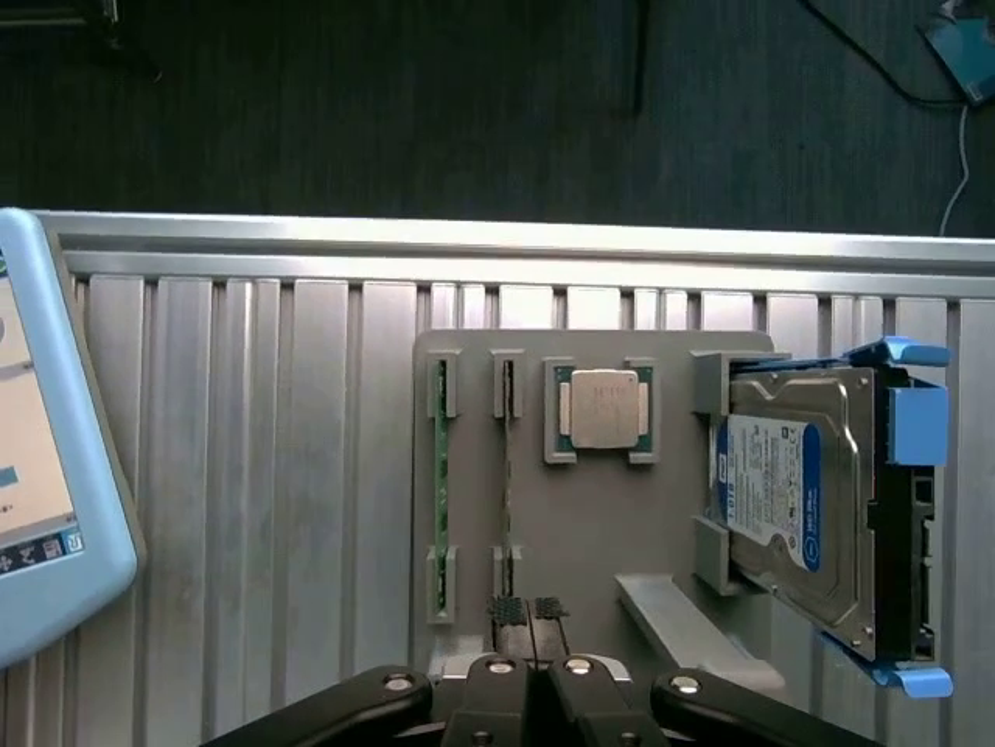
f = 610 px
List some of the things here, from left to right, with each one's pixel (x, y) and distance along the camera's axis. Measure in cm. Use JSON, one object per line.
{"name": "light blue tablet device", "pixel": [70, 539], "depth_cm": 31.1}
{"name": "green memory module", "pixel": [440, 420], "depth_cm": 32.9}
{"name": "computer processor chip", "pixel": [603, 406], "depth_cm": 33.8}
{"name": "computer processor chip", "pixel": [795, 452], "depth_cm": 25.5}

